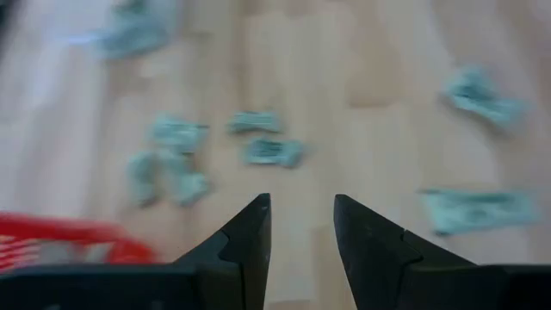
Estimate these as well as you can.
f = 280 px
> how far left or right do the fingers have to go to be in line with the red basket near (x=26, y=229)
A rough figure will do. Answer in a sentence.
Measured sideways from the fingers, the position of the red basket is 229mm to the left.
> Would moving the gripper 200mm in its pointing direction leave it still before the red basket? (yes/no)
No
